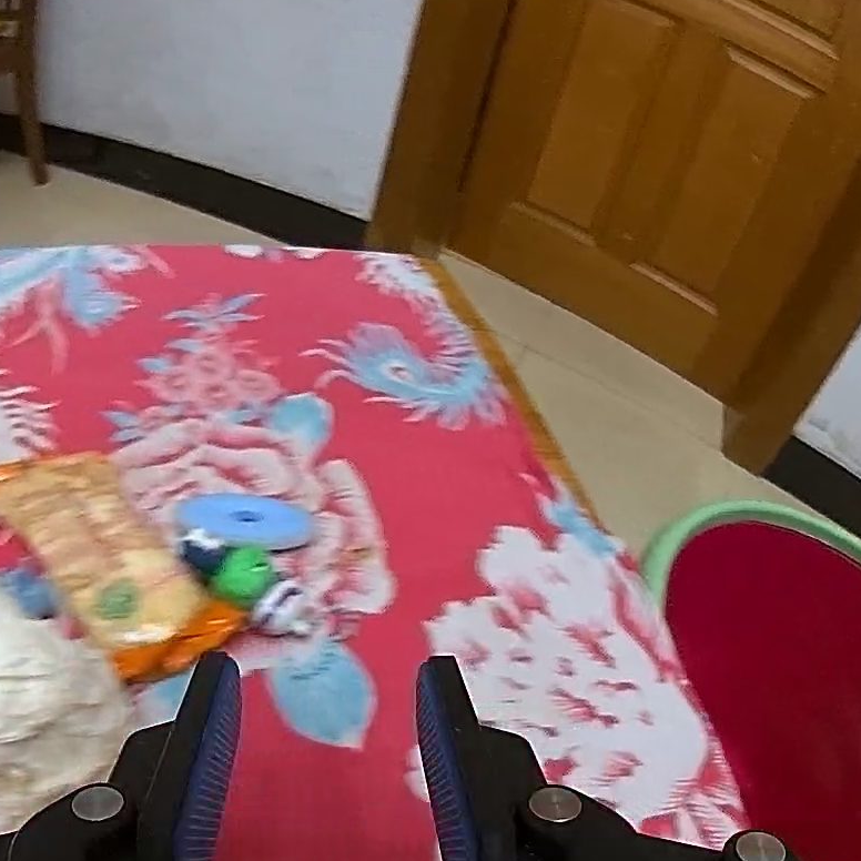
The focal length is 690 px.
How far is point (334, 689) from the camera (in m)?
0.216
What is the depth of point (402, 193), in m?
1.288
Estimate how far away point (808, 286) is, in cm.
108.3
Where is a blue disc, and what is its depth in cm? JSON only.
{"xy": [260, 520], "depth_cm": 24.9}
